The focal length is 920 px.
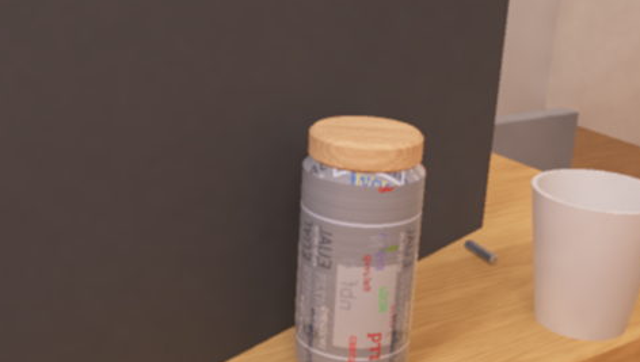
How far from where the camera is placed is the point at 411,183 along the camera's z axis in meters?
0.463

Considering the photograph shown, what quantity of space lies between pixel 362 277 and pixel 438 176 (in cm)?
20.7

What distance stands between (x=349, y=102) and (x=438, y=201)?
0.493ft

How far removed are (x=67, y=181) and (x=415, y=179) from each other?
0.170 metres

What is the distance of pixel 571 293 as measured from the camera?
0.549 m

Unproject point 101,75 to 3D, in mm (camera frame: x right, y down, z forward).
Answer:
(-93, -45, 400)

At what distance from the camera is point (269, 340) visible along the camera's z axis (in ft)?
1.772

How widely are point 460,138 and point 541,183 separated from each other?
0.103 meters

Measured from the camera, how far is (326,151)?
459mm

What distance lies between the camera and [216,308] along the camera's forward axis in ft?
1.629

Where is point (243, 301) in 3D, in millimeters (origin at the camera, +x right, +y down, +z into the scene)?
(-42, 67, 514)

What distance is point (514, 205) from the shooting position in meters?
0.795

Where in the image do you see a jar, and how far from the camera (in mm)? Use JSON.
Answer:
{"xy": [358, 248], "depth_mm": 464}

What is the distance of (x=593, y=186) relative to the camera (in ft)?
1.960

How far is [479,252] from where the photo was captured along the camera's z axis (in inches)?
26.52

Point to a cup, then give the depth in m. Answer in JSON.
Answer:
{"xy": [591, 248], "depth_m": 0.532}
